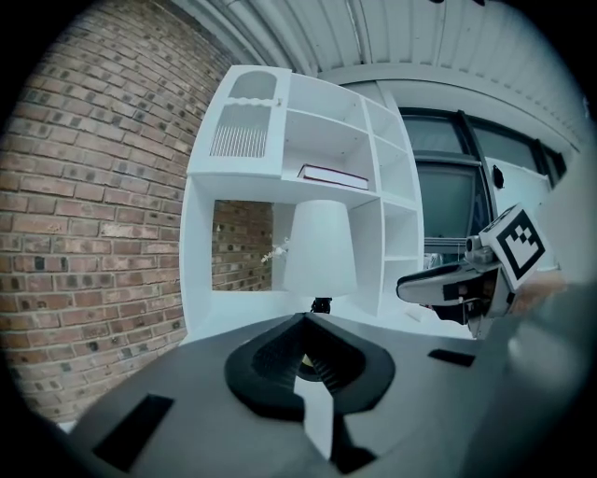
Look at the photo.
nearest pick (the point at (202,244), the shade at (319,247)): The shade at (319,247)
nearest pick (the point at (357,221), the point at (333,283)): The point at (333,283)
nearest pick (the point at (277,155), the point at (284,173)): The point at (277,155)
